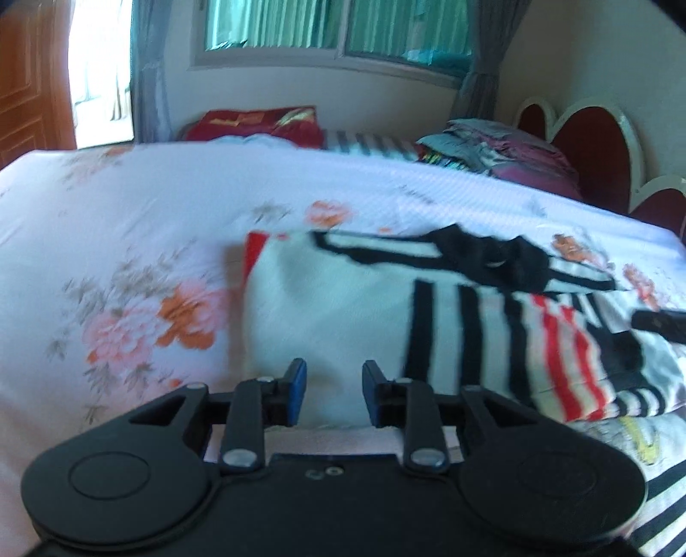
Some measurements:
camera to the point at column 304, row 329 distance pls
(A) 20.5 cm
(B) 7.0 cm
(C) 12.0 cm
(A) 20.5 cm
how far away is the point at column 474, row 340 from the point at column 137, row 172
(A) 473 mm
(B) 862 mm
(A) 473 mm
